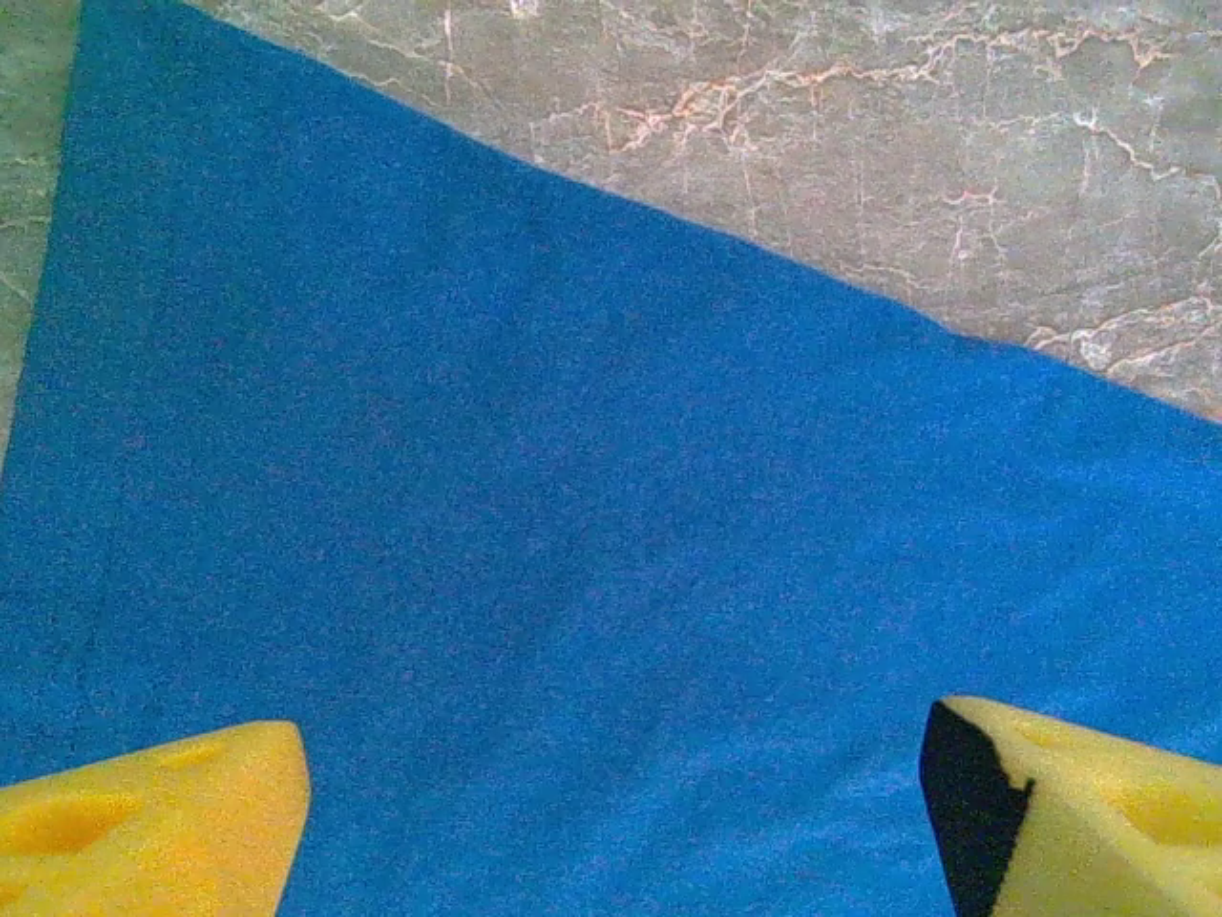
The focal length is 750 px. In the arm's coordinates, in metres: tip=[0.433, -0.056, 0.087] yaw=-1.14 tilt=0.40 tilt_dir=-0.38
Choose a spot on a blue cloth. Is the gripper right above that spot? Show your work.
Blue cloth: at (608, 526)
Where the gripper would land: (517, 570)
Offset right in the picture ≈ 0.020 m
Offset up in the picture ≈ 0.008 m
Picture right, in the arm's axes = (cos(yaw), sin(yaw)) = (cos(-1.14), sin(-1.14)) = (0.418, -0.909)
Picture up, in the arm's axes = (-sin(yaw), cos(yaw)) = (0.909, 0.418)
Move = offset right · picture right + offset up · picture up = 0.020 · (0.418, -0.909) + 0.008 · (0.909, 0.418) = (0.016, -0.015) m
Goal = tip + move = (0.433, -0.056) + (0.016, -0.015) = (0.449, -0.071) m
Length of the move = √(0.016² + (-0.015)²) = 0.022 m
Lined up (within 0.02 m)? 0.022 ≥ 0.02, so no
